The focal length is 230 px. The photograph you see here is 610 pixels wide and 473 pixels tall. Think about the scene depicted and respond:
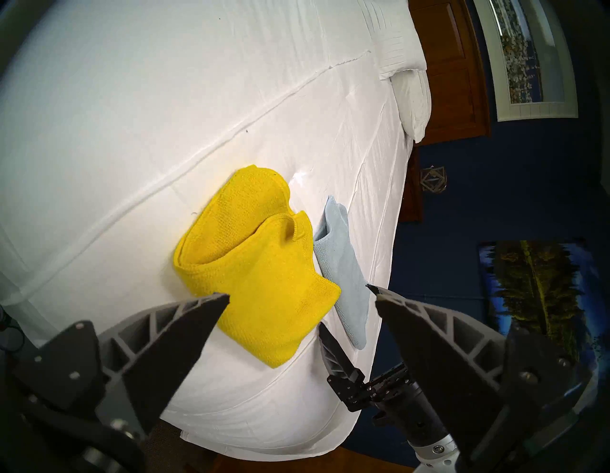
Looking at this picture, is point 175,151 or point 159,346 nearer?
point 159,346

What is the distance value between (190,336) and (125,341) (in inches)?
0.93

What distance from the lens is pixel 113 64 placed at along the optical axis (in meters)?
0.107

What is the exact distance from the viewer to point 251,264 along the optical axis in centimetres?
18.5

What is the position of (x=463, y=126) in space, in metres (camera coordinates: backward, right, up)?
(-1.667, 1.285, 0.873)

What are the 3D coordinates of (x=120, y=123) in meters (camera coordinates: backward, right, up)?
(-0.117, -0.107, 0.065)

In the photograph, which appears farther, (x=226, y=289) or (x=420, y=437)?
(x=420, y=437)

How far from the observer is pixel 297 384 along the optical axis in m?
0.276

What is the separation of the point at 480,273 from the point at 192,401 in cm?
173.3

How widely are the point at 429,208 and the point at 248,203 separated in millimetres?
2176

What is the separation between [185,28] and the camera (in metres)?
0.149

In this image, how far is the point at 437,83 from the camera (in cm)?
154.8

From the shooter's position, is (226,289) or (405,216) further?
(405,216)

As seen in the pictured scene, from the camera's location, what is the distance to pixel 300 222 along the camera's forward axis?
0.250 meters

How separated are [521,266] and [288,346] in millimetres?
1725

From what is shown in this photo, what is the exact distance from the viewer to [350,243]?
0.440m

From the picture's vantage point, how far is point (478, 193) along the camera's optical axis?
178.9 cm

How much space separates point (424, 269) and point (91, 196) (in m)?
1.830

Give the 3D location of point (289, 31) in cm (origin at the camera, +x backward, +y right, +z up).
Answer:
(-32.3, -2.1, 32.3)

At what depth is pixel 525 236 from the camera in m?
1.357

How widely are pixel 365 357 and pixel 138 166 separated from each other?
0.566m

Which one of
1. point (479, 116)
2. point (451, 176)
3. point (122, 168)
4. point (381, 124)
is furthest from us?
point (451, 176)

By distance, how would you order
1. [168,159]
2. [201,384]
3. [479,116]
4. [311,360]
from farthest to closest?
[479,116], [311,360], [201,384], [168,159]
